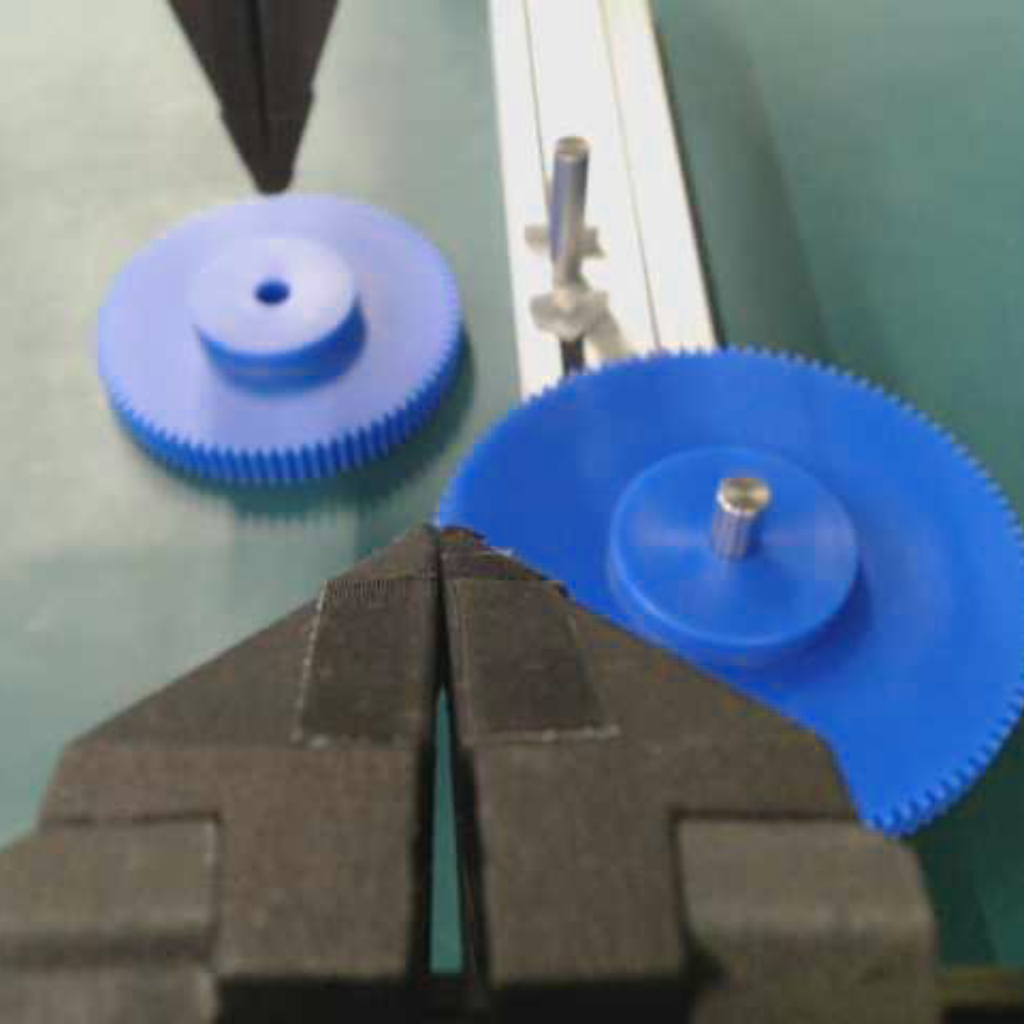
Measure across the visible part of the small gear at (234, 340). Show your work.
Actual span: about 12.0 cm
Opposite edges: (97, 340), (461, 340)
Span in the image = 461 - 97 = 364 px
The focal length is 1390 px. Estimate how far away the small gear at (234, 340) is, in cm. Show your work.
Depth = focal length * actual span / span in the image = 1390 * 12.0 / 364 = 45.8 cm
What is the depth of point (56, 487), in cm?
44.3
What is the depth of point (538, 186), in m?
0.509
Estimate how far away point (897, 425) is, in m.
0.396
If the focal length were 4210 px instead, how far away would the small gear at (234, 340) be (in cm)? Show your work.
Depth = focal length * actual span / span in the image = 4210 * 12.0 / 364 = 138.8 cm
